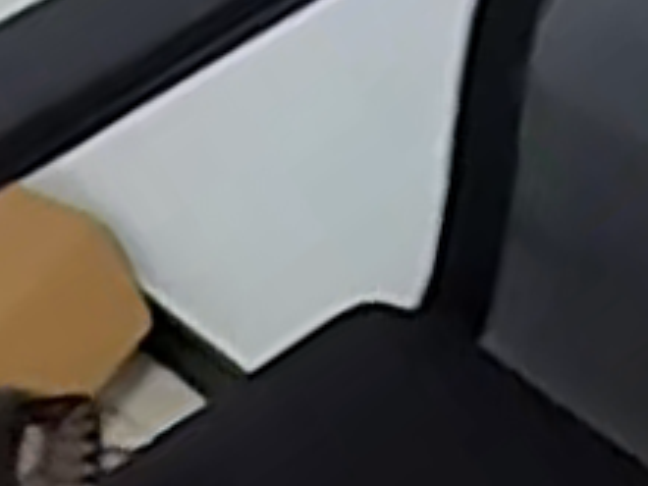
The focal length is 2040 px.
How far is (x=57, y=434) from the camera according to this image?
24.92 inches

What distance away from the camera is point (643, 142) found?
0.931 m

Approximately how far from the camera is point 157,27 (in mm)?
641

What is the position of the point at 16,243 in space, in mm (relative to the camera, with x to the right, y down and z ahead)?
(-202, 0, 1333)

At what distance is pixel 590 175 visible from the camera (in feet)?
3.080

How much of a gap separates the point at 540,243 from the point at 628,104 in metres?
0.075

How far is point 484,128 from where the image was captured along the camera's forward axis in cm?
82.0

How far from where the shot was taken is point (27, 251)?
1338mm

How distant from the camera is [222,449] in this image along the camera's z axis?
0.789 meters

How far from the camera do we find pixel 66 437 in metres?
0.636

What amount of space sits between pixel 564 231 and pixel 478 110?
14.5cm

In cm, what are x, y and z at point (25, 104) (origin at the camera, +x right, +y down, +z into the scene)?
(-8.9, -4.1, 60.4)

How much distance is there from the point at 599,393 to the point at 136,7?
1.233 feet

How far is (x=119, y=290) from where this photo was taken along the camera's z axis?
137.1 cm

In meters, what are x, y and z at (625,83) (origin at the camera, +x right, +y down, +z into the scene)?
(0.134, -0.071, 0.929)
